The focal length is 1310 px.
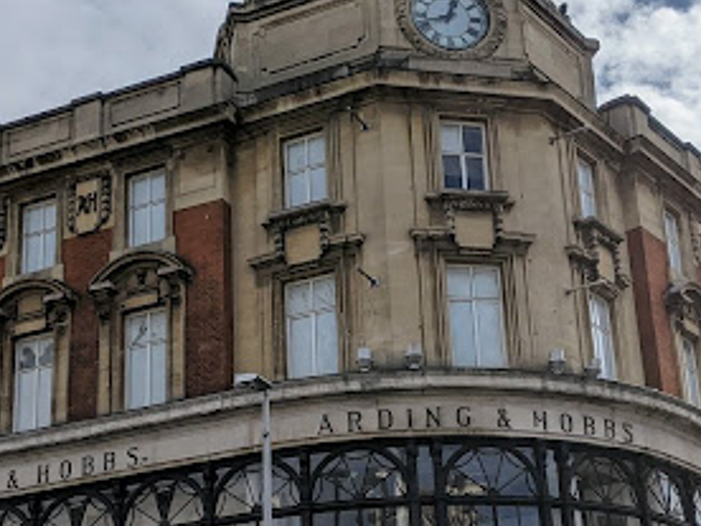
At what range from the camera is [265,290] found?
29659 millimetres

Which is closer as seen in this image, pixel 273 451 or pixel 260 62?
pixel 273 451

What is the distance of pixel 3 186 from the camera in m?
34.0

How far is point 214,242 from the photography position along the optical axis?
30.5 metres

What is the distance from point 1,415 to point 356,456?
32.4ft

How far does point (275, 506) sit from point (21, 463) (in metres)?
6.89

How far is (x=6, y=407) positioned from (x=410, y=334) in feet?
34.6

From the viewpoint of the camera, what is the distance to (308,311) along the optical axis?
29169 millimetres

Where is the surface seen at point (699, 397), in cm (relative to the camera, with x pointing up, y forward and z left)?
(-339, 3293, -878)

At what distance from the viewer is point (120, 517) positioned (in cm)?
2848

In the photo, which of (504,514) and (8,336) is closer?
(504,514)

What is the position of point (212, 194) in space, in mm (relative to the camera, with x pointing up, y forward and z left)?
(1606, 31046, 3260)

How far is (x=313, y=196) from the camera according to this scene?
3031cm

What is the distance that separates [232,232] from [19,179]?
6520 mm

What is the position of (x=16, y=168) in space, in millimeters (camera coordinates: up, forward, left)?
(2385, 33619, 8513)

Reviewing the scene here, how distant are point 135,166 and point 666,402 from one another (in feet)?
45.5

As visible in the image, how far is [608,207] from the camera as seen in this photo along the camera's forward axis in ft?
106

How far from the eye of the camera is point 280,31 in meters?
32.5

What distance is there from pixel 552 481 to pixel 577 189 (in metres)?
7.72

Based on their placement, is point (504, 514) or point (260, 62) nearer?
point (504, 514)

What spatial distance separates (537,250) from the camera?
29.3m
